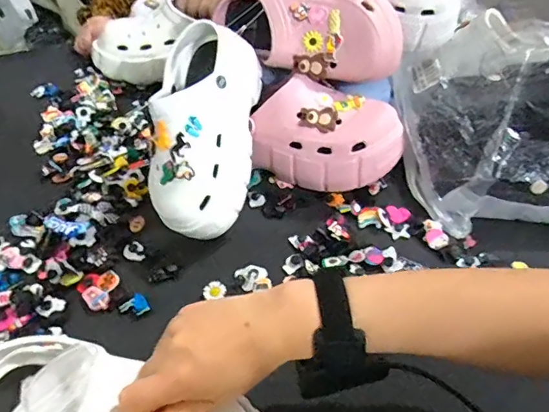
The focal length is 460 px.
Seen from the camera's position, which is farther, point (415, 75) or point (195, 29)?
point (415, 75)

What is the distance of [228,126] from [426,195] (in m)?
0.24

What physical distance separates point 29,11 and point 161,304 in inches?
53.27

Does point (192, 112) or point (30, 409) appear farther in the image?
point (192, 112)

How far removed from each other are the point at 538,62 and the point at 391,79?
177 mm

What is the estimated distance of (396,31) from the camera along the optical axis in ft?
1.79

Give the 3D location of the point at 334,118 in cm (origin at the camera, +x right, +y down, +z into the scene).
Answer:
(7.1, -10.3, 54.3)

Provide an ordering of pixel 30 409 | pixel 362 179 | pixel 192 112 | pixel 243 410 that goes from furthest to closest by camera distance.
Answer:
1. pixel 362 179
2. pixel 192 112
3. pixel 243 410
4. pixel 30 409

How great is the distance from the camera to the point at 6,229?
57.5 cm

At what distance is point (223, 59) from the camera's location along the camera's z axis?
516 millimetres

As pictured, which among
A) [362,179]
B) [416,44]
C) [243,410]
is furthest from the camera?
[416,44]

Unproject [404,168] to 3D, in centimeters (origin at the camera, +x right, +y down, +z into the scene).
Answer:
(16.3, -4.7, 58.0)

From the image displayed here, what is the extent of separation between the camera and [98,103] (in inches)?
29.63

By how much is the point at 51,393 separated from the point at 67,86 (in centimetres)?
64.1

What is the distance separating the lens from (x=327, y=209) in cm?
56.6

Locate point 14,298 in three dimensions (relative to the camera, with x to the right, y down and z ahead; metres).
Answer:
(-0.278, 0.098, 0.495)

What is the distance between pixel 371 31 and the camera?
21.03 inches

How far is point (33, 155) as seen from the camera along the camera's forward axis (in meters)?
0.68

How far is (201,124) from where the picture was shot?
49.6cm

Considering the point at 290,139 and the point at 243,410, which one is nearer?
the point at 243,410

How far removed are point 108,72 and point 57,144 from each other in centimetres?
16.9

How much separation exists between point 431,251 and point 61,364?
380 mm

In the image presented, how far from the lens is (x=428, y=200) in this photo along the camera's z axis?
1.776 feet
